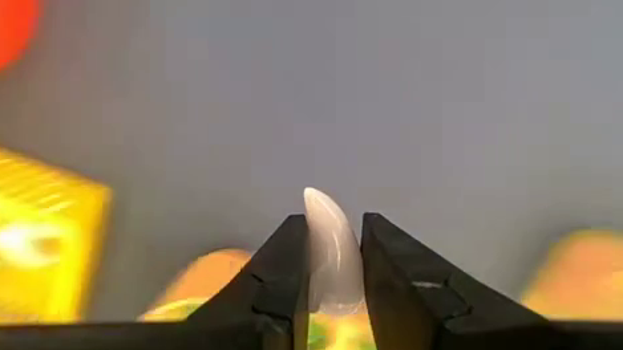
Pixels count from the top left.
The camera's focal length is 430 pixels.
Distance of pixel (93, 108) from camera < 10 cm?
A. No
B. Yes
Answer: A
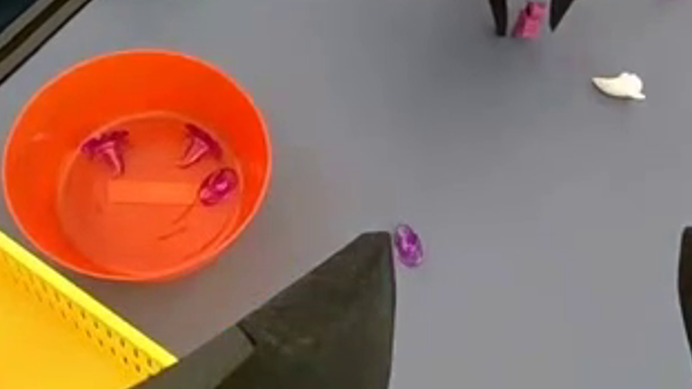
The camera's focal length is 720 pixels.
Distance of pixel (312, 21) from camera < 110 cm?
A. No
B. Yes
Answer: B
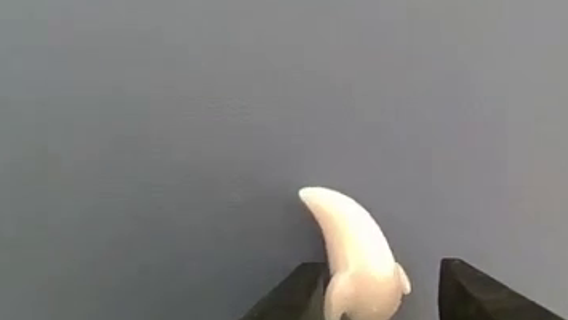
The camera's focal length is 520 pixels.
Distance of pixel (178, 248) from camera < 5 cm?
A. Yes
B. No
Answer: B
